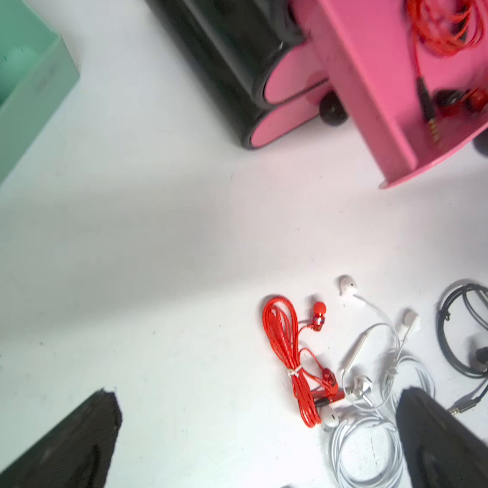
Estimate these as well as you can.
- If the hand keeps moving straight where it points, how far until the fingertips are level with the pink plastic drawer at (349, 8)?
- 154 millimetres.
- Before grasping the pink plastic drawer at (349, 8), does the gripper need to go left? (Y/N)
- N
